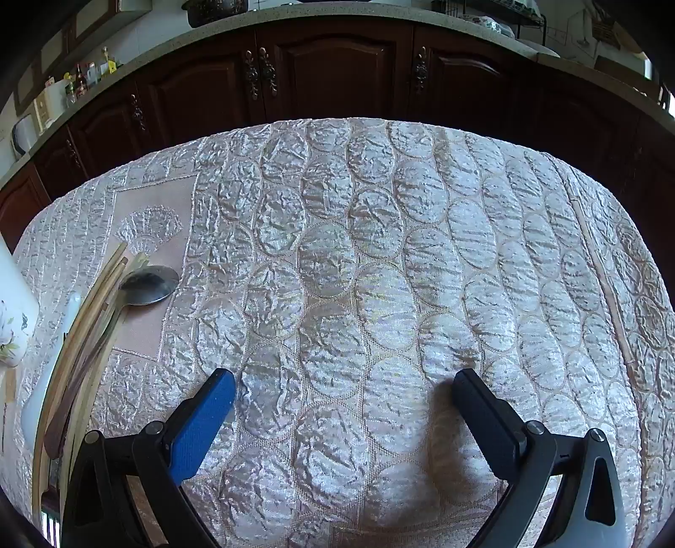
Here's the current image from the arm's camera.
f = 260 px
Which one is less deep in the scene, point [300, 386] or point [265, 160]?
Closer: point [300, 386]
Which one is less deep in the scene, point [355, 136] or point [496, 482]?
Closer: point [496, 482]
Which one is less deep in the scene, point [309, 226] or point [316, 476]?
Closer: point [316, 476]
